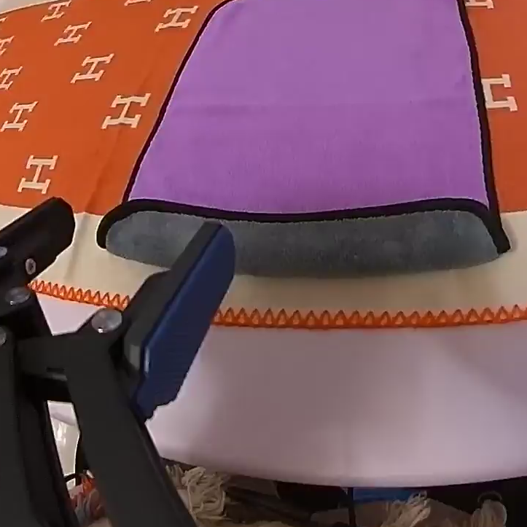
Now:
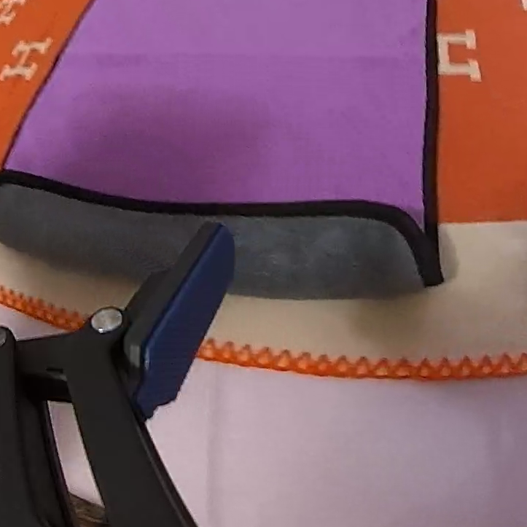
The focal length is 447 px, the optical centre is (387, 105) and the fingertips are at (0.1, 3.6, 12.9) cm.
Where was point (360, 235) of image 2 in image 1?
[449, 222]
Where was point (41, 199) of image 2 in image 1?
[179, 221]
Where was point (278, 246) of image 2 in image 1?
[390, 236]
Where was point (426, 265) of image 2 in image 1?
[499, 239]
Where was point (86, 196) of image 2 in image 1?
[224, 215]
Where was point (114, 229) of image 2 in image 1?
[255, 240]
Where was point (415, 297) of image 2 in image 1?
[491, 265]
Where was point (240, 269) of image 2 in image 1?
[364, 257]
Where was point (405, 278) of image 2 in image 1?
[485, 249]
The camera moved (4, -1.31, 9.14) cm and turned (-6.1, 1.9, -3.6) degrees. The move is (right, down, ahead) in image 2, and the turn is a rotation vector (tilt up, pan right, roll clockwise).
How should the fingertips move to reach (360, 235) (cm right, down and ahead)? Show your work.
Same point in image 1: (449, 222)
Lens distortion: small
Without the rotation = (449, 222) rotated by (6.1, -1.9, 3.6) degrees = (427, 175)
Shift in x = 427 - 360 = 67 px
Pixels from centre = 427 - 387 = 40 px
Depth = (focal length * move right - pixels from centre * move ahead) / shift = (447 * 4 - 40 * 9.14) / 67 = (1788 - 365.6) / 67 = 1422.4 / 67 = 21.2 cm
Right of the camera = (x - centre x) * depth / focal length = (360 - 387) * 21.2 / 447 = -1.3 cm
Down from the camera = (y - centre y) * depth / focal length = (235 - 105) * 21.2 / 447 = 6.2 cm
From the fingertips = (right, down, depth) - fingertips = (-1.3, 6.2, 21.2) - (0.1, 3.6, 12.9) = (-1.4, 2.6, 8.3) cm
Between the fingers? no
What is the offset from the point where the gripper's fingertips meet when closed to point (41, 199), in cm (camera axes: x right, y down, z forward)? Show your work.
Same point in image 1: (179, 221)
Lens distortion: too large to triangulate
Estimated depth: about 19.9 cm
Right of the camera: about -20.2 cm
Down from the camera: about 5.5 cm
From the fingertips = (right, down, depth) - fingertips = (-20.2, 5.5, 19.9) - (0.1, 3.6, 12.9) = (-20.3, 1.9, 7.0) cm
Between the fingers? no
